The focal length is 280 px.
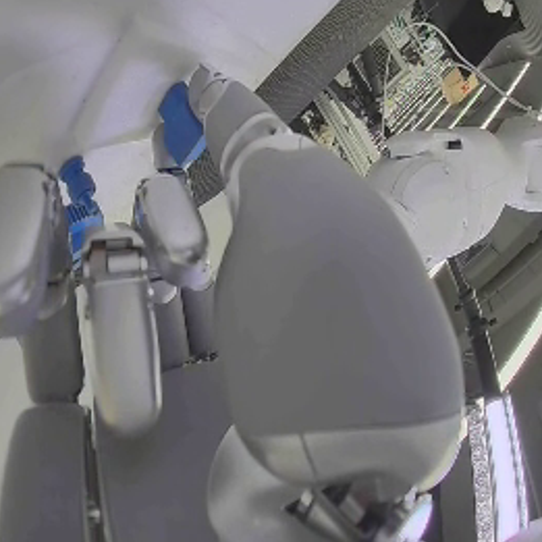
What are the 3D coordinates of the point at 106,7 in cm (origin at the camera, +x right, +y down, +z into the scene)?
(-4.8, -6.0, 5.7)

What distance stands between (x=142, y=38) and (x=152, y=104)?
44 millimetres

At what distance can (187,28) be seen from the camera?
0.300 feet

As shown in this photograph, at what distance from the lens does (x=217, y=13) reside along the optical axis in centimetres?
9.4

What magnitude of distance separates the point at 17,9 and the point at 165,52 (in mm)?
66

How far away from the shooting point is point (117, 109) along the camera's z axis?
10.2 cm

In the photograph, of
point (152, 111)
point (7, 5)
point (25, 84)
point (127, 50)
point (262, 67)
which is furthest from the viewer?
point (262, 67)

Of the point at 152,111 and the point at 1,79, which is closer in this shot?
the point at 1,79

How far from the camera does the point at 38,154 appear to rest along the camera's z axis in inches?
3.28

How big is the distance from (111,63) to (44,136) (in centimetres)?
3.5

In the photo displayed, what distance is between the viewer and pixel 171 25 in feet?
0.276

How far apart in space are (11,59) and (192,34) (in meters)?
0.074

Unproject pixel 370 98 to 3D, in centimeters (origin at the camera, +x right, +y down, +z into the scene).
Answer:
(27.8, -35.5, 67.2)

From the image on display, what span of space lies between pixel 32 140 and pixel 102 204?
4.53 inches

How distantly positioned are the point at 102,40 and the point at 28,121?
0.115ft

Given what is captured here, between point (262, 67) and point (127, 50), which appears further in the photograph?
point (262, 67)

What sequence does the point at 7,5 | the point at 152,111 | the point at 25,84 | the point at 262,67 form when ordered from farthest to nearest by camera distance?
the point at 262,67 > the point at 152,111 > the point at 25,84 > the point at 7,5

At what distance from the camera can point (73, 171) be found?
0.360 feet

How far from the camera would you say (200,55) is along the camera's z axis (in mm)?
113

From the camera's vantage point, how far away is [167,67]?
10.4cm

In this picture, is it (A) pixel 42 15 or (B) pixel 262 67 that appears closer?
(A) pixel 42 15

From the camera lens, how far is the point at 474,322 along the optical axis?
62.8 centimetres

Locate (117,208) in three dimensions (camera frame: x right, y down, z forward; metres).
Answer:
(-0.129, -0.038, 0.211)
